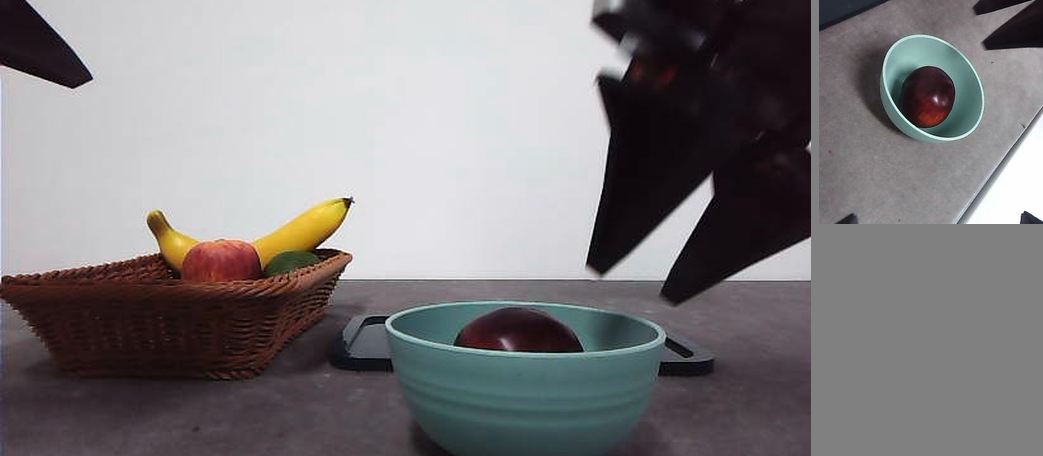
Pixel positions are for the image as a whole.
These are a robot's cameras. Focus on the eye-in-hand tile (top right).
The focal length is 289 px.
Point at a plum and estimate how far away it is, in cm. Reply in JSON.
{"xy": [927, 96], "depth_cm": 29.5}
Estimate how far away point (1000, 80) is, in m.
0.44
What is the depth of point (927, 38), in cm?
31.9
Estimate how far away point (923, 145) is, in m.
0.34
